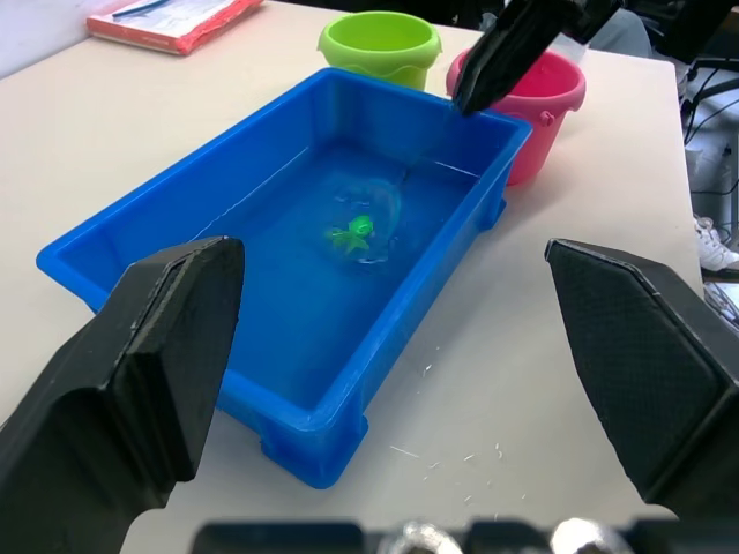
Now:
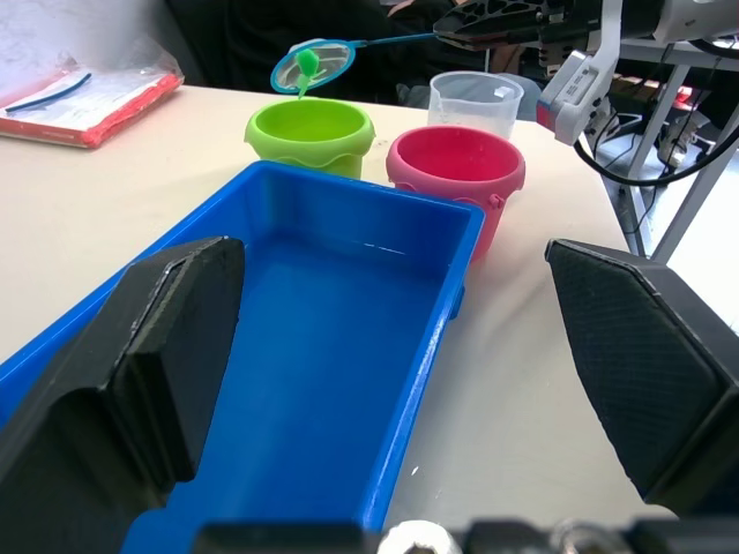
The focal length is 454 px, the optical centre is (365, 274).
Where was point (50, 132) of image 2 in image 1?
[148, 37]
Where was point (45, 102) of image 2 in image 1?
[145, 9]
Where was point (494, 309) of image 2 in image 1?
[532, 226]
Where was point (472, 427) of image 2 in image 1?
[486, 319]
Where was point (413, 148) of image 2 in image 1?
hidden
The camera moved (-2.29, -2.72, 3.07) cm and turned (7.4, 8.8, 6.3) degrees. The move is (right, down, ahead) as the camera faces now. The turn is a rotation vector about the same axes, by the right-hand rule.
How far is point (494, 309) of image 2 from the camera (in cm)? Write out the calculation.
In image 1: (532, 226)
Lens distortion: small
Without the rotation = (532, 226) rotated by (-7.4, -8.8, -6.3) degrees = (453, 272)
Parallax in x = 453 − 494 = -41 px
Pixels from centre = 453 − 365 = 88 px
Depth = (focal length × move right − pixels from centre × move ahead) / parallax = (454 × (-2.29) − 88 × 3.07) / (-41) = (-1039.66 − 270.16) / (-41) = -1309.82 / (-41) = 31.9 cm
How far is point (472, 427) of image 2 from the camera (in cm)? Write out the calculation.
In image 1: (486, 319)
Lens distortion: small
Without the rotation = (486, 319) rotated by (-7.4, -8.8, -6.3) degrees = (423, 367)
Parallax in y = 367 − 427 = -60 px
Pixels from centre = 367 − 274 = 93 px
Depth = (focal length × move down − pixels from centre × move ahead) / parallax = (454 × (-2.72) − 93 × 3.07) / (-60) = (-1234.88 − 285.51) / (-60) = -1520.39 / (-60) = 25.3 cm
